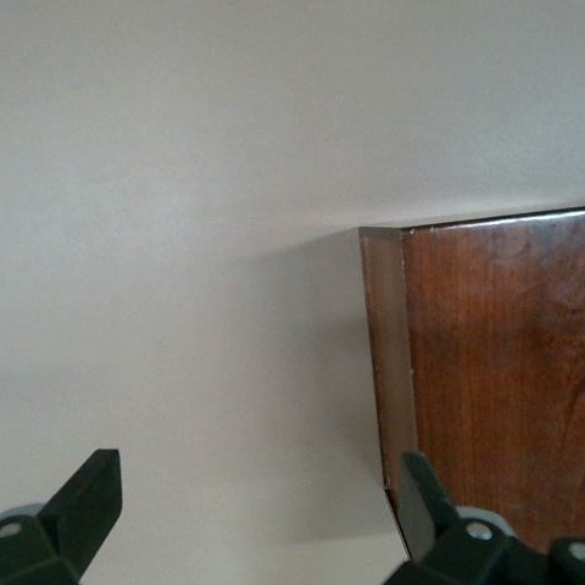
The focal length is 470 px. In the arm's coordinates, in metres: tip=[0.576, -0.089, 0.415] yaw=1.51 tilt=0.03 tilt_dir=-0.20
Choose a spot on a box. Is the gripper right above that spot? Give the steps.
Box: pixel (540, 366)
Going straight down, the gripper lands at: (282, 308)
Gap right in the image ~ 0.210 m
Gap up in the image ~ -0.021 m
Image right, in the arm's axes = (cos(yaw), sin(yaw)) = (cos(1.51), sin(1.51)) = (0.061, 0.998)
Image up, in the arm's axes = (-sin(yaw), cos(yaw)) = (-0.998, 0.061)
Move = gap right * image right + gap up * image up = 0.210 * (0.061, 0.998) + (-0.021) * (-0.998, 0.061) = (0.034, 0.208) m
Goal = tip + move = (0.576, -0.089) + (0.034, 0.208) = (0.610, 0.119) m
Length of the move = sqrt(0.034**2 + 0.208**2) = 0.211 m
Lined up (within 0.02 m)? 0.211 >= 0.02, so no
